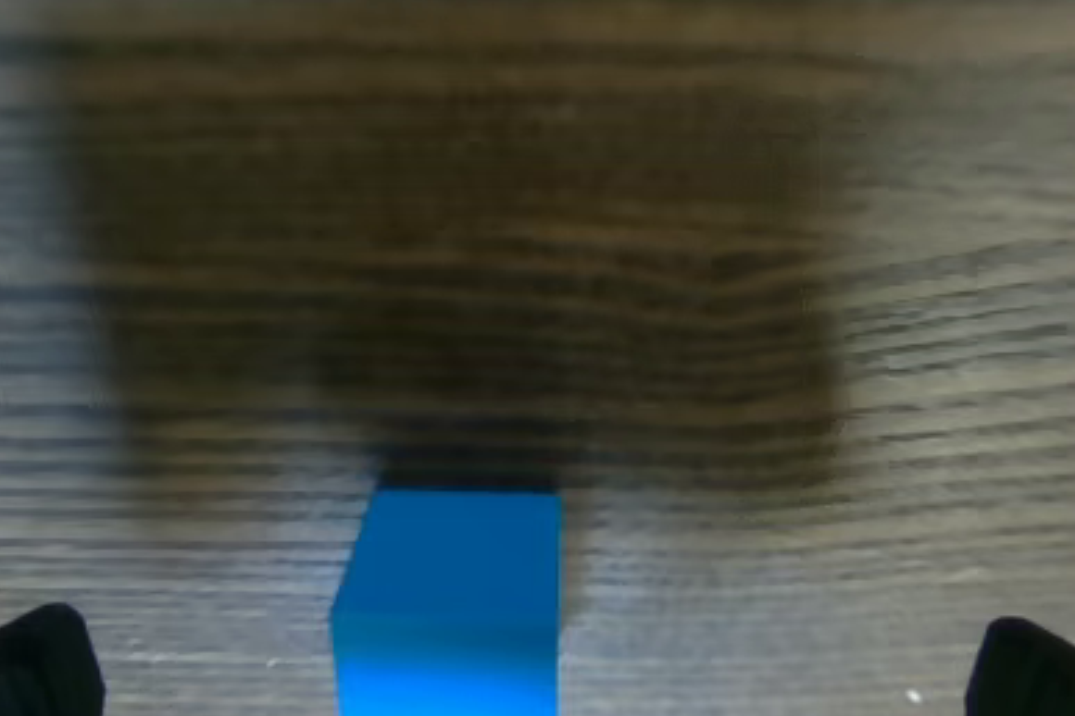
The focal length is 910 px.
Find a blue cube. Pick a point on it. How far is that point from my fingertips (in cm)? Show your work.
Where the fingertips would meet: pixel (532, 663), depth ≈ 9.9 cm
Blue cube: pixel (451, 639), depth ≈ 10.0 cm
Ahead = object depth - fingertip depth = 10.0 - 9.9 = 0.1 cm
Right of the fingertips ≈ -0.9 cm
Down from the fingertips ≈ -0.2 cm
Total distance = √(ahead² + right² + down²) = √(0.1² + (-0.9)² + (-0.2)²) = 0.9 cm
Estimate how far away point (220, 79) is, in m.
0.10
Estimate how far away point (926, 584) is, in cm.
12.7
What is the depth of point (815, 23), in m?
0.10
